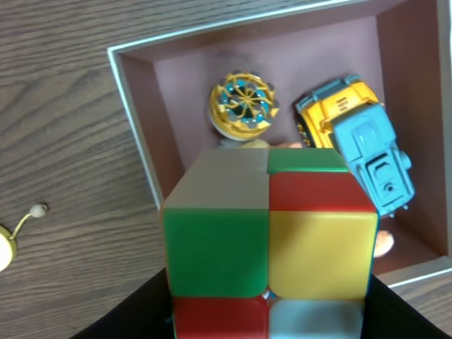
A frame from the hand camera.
| the colourful puzzle cube depth from viewpoint | 2.7 inches |
| the small gold round toy at (244,104) ↔ the colourful puzzle cube at (268,245) distance | 6.7 inches |
| the small gold round toy width estimate | 2.0 inches |
